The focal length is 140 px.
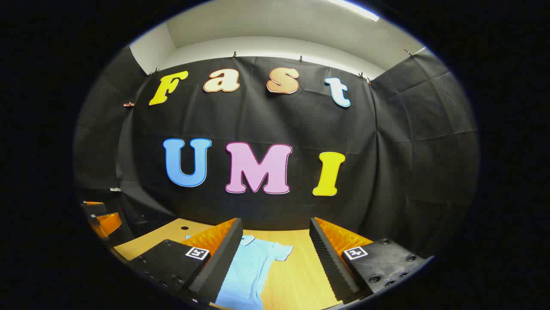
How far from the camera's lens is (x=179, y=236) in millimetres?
518

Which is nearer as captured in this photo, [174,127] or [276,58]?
[174,127]

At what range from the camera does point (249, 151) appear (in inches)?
28.67

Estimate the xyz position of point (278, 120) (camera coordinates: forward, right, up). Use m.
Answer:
(0.779, 0.016, 0.254)

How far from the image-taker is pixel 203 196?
71.1cm

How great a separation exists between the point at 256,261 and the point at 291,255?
166 mm

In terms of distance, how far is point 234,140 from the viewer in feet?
2.400

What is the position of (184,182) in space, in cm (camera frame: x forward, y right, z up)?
(66.7, -53.2, -15.6)

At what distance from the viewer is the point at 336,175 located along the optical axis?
0.777 metres

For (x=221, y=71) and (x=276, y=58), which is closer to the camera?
(x=221, y=71)

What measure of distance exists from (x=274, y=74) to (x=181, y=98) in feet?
2.223

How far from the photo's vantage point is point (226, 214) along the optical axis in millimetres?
747

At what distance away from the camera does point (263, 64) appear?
0.826m

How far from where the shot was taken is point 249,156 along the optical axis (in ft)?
2.386

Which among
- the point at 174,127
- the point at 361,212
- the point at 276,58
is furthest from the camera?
the point at 276,58

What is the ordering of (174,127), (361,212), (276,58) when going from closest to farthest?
(174,127)
(361,212)
(276,58)

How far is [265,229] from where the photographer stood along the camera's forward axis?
788 millimetres

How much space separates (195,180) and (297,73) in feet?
3.569

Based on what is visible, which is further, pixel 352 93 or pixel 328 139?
pixel 352 93

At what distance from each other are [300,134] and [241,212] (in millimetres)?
630

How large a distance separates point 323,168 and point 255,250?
0.635 m

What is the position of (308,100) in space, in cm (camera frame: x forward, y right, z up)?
(81.0, 21.5, 43.0)

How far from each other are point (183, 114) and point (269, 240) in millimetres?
990
